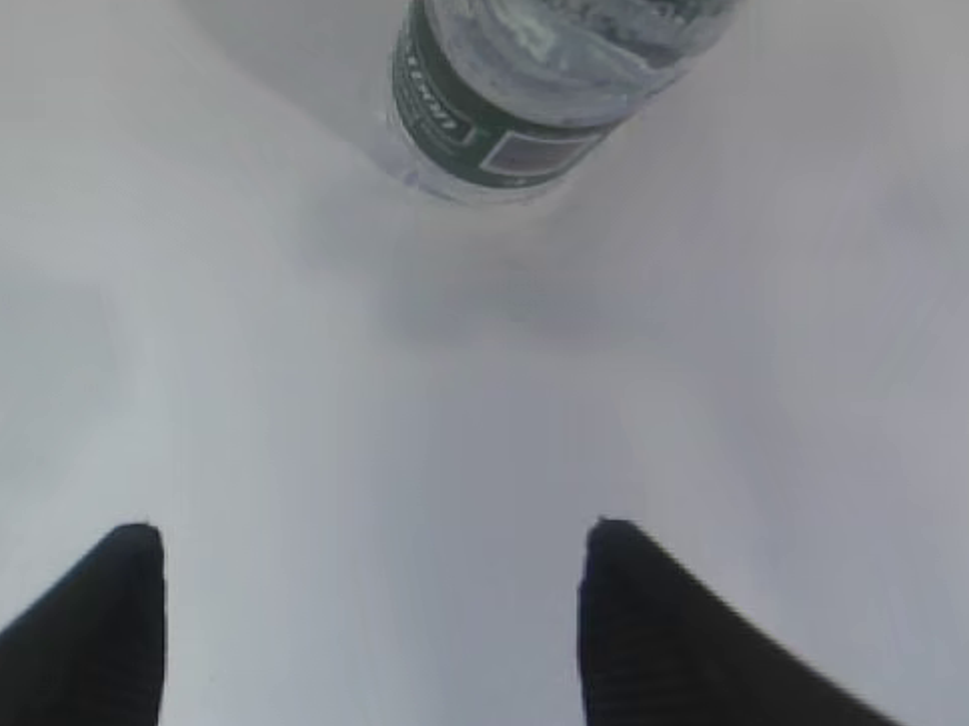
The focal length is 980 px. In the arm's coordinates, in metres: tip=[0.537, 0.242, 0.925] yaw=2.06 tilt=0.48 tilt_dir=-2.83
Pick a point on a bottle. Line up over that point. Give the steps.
Bottle: at (565, 1)
Going straight down, the gripper lands at: (315, 507)
Offset right in the image ≈ 0.034 m
Offset up in the image ≈ 0.091 m
Image right, in the arm's axes = (cos(yaw), sin(yaw)) = (cos(2.06), sin(2.06)) = (-0.470, 0.883)
Image up, in the arm's axes = (-sin(yaw), cos(yaw)) = (-0.883, -0.470)
Move = offset right · image right + offset up · image up = 0.034 · (-0.470, 0.883) + 0.091 · (-0.883, -0.470) = (-0.096, -0.013) m
Goal = tip + move = (0.537, 0.242) + (-0.096, -0.013) = (0.441, 0.229) m
Distance to move = √((-0.096)² + (-0.013)²) = 0.097 m
Already lined up (within 0.02 m)? 0.097 ≥ 0.02, so no
